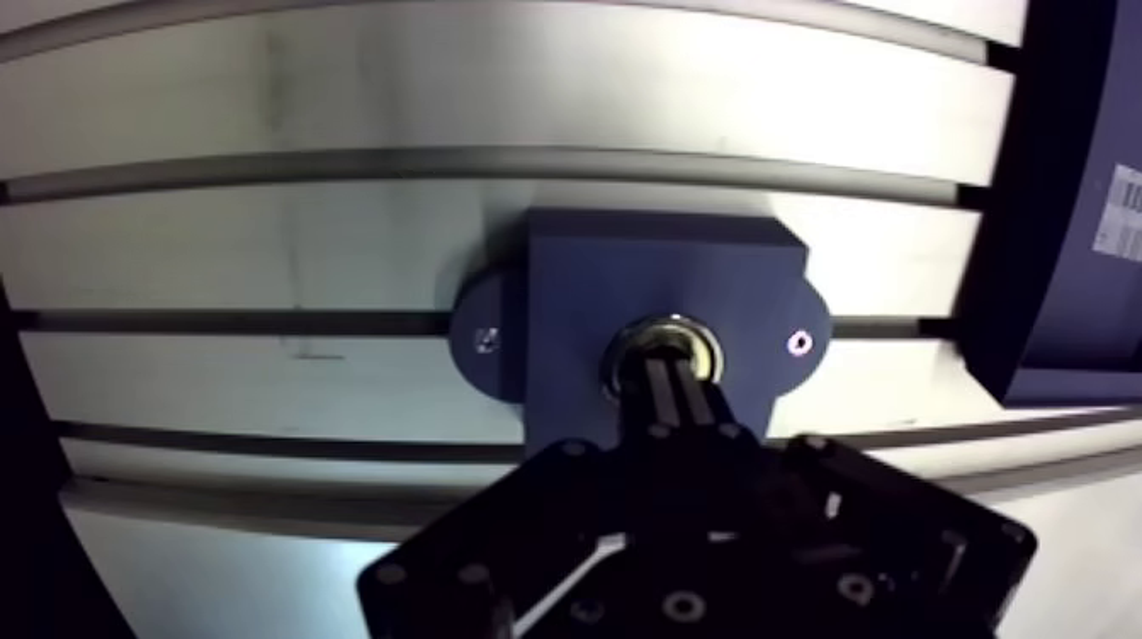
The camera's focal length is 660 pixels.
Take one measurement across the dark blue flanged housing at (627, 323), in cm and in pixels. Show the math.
Real span ~ 11.5 cm
Opposite edges: (449, 338), (827, 308)
Span in pixels = sqrt((827 - 449)**2 + (338 - 308)**2) = 379 px
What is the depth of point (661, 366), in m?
0.169
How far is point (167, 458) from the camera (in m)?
0.218
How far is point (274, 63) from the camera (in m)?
0.156
